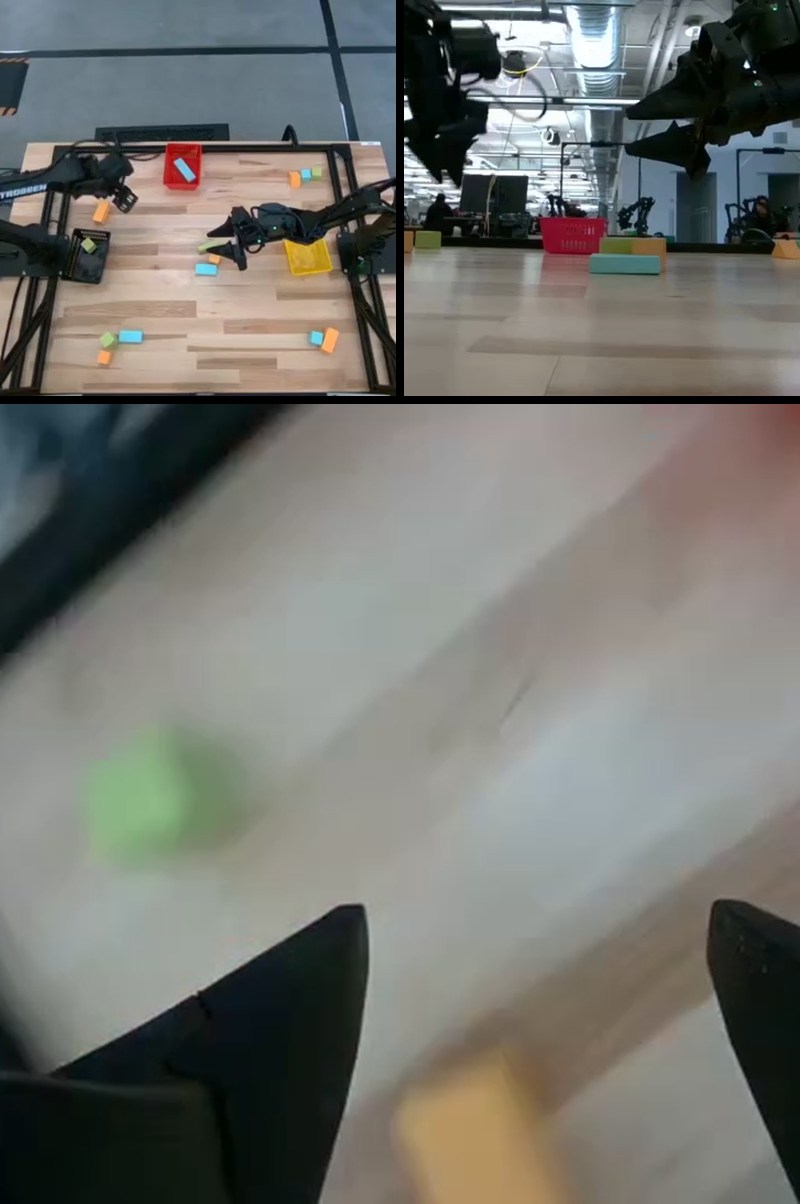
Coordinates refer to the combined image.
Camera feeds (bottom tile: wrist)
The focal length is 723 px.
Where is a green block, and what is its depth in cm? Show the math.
Pixel: (152, 798)
Endpoints: (87, 811), (233, 775)
Span in the image = sqrt((233 - 87)^2 + (811 - 775)^2) = 150 px
True span ≈ 4.3 cm
Distance from the camera = focal length * true span / span in the image = 723 * 4.3 / 150 = 20.7 cm
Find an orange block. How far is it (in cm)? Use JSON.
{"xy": [476, 1127], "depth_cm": 18.0}
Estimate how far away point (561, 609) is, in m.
0.21
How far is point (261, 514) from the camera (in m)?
0.23
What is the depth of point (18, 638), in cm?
24.1
